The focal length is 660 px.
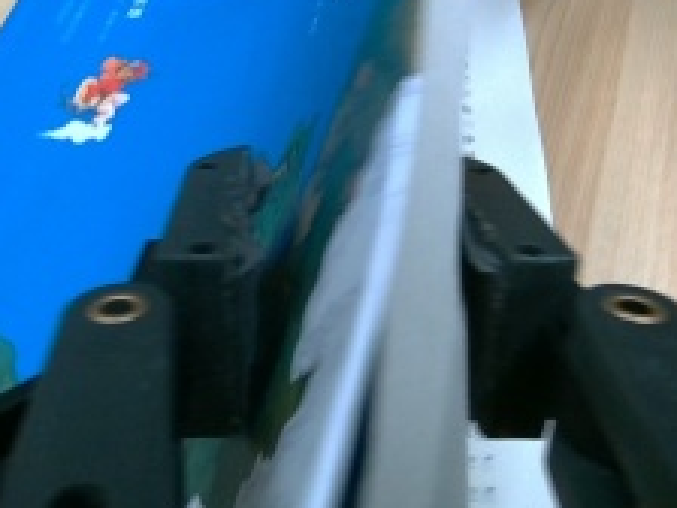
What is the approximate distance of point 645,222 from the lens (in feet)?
0.63

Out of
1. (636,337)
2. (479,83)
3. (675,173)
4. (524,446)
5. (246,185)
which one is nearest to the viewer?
(636,337)

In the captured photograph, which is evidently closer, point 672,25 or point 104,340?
point 104,340

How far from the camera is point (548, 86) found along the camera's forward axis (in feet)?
0.74

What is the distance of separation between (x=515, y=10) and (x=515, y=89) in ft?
0.15

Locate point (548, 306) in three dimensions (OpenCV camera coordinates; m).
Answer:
(0.025, 0.006, 0.080)

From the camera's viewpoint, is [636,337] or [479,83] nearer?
[636,337]

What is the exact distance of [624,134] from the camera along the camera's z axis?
0.693ft

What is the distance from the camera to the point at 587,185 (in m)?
0.20

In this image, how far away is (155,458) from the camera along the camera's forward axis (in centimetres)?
5.2

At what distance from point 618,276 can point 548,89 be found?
75mm

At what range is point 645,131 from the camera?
0.21 meters

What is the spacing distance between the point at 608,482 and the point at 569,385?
11 millimetres

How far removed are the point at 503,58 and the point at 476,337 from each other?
0.572ft

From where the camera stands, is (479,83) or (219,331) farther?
(479,83)

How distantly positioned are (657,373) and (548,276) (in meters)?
0.02

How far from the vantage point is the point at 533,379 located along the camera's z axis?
8.3cm

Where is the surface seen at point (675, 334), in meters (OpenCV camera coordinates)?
(0.035, 0.008, 0.070)

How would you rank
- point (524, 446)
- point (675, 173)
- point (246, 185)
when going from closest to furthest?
point (246, 185) < point (524, 446) < point (675, 173)

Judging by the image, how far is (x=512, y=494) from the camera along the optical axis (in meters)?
0.15

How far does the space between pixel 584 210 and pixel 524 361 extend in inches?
4.91

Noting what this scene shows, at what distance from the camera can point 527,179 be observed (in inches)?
7.86

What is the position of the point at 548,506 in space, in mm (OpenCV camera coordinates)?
(45, 54, 146)
